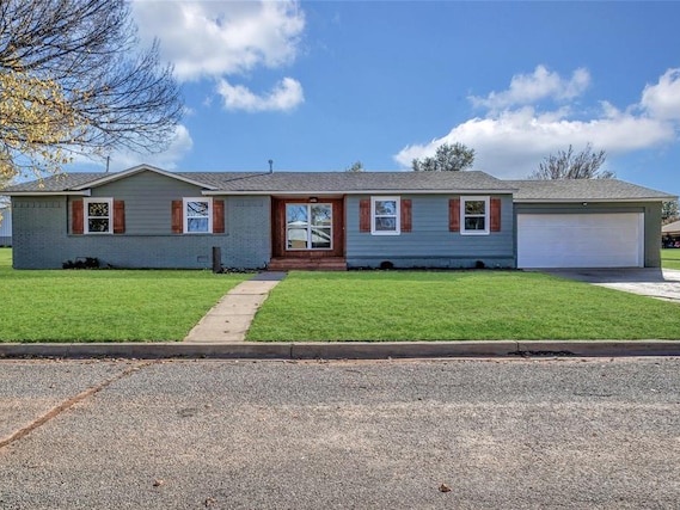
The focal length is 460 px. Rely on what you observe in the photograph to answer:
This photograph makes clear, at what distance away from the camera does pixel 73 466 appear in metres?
3.10

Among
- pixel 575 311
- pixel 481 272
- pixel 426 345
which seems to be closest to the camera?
pixel 426 345

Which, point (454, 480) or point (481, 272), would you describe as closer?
point (454, 480)

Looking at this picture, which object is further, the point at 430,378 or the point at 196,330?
the point at 196,330

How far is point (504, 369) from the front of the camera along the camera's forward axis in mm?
5530

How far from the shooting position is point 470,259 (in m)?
17.2

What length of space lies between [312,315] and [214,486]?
495cm

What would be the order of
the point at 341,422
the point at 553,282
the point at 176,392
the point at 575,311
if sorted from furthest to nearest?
1. the point at 553,282
2. the point at 575,311
3. the point at 176,392
4. the point at 341,422

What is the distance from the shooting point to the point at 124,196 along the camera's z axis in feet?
55.4

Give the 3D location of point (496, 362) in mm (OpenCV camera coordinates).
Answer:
(1986, 1365, 5878)

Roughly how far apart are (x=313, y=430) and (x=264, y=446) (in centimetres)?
46

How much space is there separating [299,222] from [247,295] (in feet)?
27.4

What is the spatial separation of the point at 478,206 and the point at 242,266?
9045 mm

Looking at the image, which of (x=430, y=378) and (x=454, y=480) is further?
(x=430, y=378)

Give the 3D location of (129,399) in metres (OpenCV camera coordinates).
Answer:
(-2.02, 1.39, 4.45)

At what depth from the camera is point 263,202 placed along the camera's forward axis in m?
16.9

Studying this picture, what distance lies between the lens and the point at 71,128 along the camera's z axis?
25.6ft

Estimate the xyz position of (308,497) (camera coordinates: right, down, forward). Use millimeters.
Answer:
(-183, 1428, 2724)

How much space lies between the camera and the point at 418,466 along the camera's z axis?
10.2 ft

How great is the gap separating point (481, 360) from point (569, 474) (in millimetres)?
3032

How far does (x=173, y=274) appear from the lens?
14524mm

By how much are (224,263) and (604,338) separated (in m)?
13.0

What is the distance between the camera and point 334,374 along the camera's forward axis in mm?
5359
